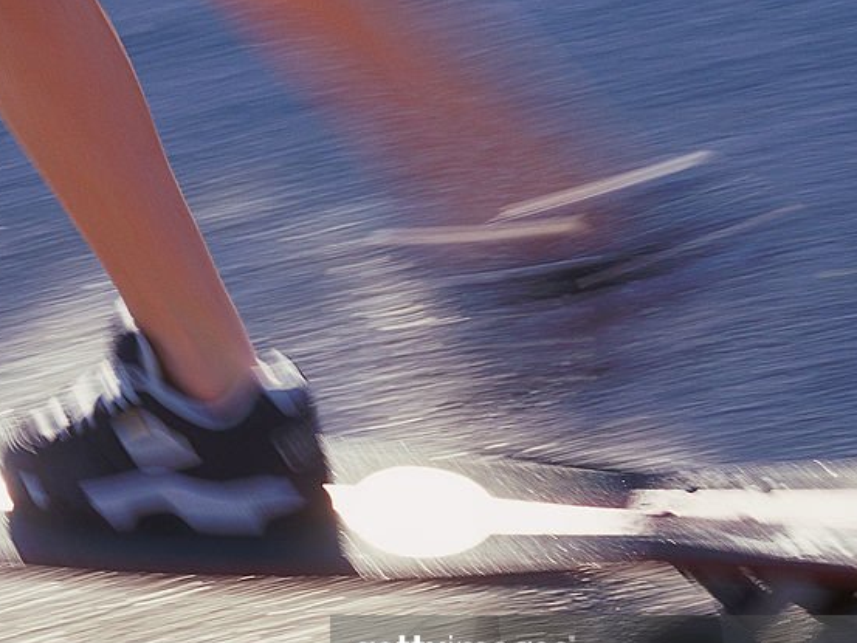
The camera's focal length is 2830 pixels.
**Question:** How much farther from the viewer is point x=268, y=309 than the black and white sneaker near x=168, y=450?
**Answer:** Depth difference is 0.45 metres.

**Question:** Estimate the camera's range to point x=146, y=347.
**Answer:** I'd say 1.89 metres.

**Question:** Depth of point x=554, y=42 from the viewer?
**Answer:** Roughly 2.70 metres.

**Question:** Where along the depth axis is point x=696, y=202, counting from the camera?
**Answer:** Somewhere near 2.35 metres.

